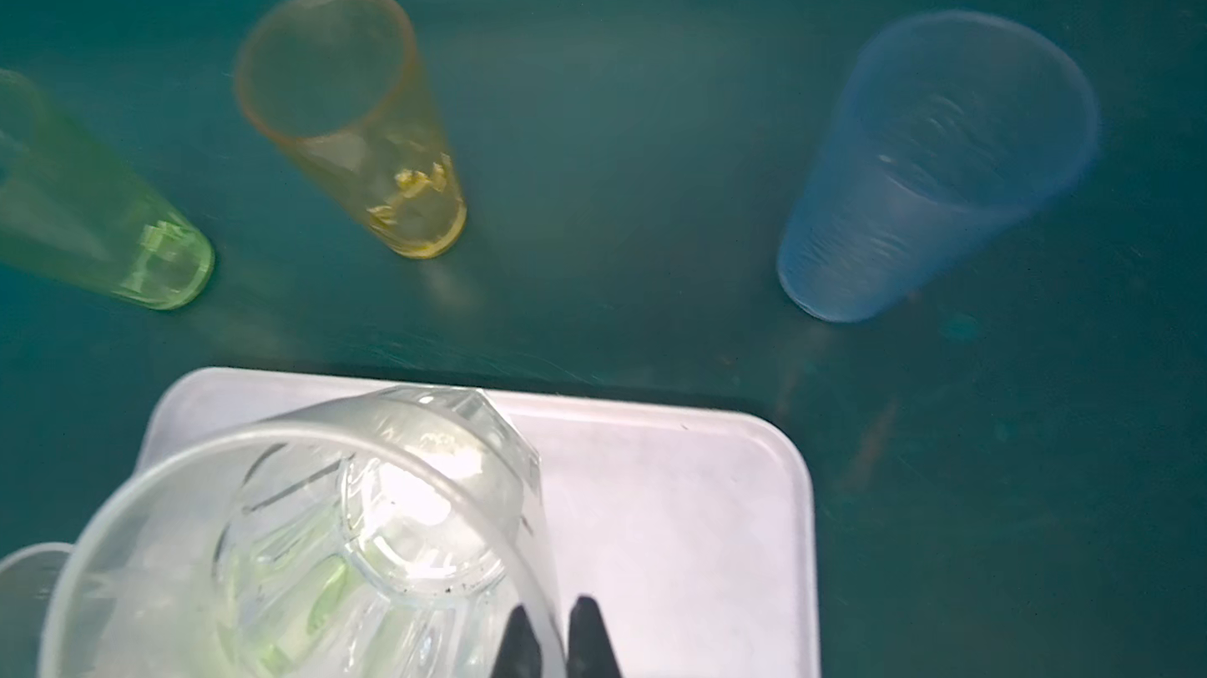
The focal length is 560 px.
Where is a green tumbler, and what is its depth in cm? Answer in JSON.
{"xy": [27, 193], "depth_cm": 26.6}
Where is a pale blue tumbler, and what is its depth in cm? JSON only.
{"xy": [890, 228], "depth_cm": 22.0}
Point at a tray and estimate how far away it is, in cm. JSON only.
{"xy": [679, 502], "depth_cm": 30.6}
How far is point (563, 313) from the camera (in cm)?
35.2
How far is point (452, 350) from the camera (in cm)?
35.3
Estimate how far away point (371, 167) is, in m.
0.265
